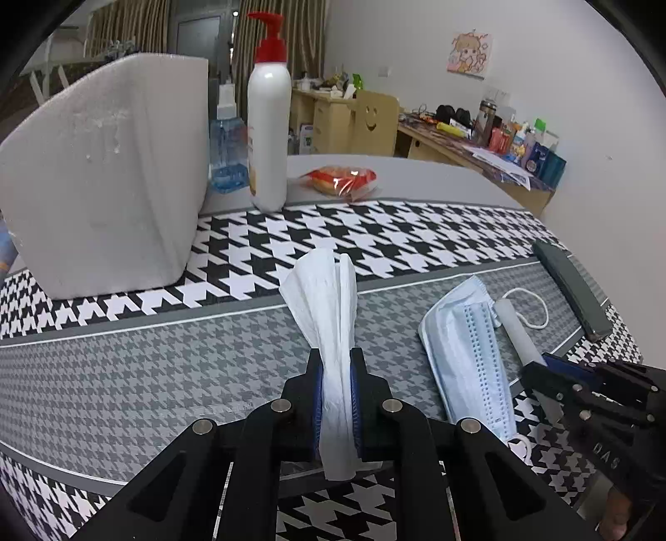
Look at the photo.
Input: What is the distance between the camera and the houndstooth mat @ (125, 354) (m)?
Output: approx. 0.121 meters
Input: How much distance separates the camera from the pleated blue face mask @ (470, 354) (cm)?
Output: approx. 12.0 centimeters
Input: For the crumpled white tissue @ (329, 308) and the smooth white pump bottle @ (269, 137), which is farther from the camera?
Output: the smooth white pump bottle
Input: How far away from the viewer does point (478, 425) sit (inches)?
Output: approx. 2.5 inches
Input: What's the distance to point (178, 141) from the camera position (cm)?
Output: approx. 13.7 centimeters
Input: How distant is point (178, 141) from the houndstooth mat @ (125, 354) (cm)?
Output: approx. 15.2 centimeters
